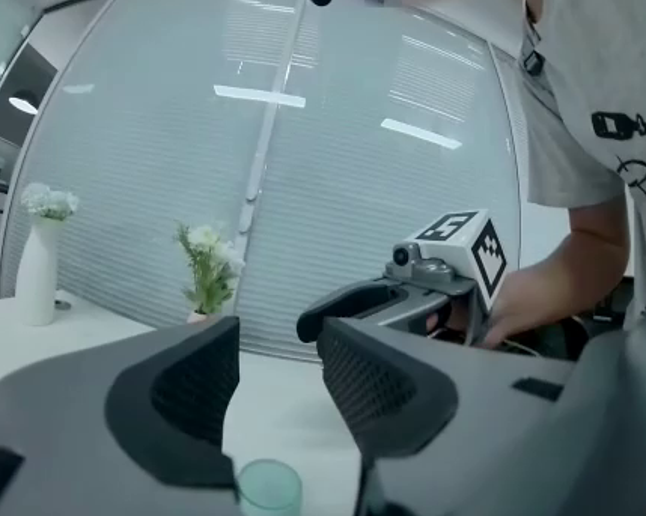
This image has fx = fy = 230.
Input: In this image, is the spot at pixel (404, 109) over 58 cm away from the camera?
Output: Yes.
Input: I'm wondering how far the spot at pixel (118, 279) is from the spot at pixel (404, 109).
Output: About 115.9 cm.
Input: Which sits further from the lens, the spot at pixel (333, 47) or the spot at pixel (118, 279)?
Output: The spot at pixel (333, 47) is further.
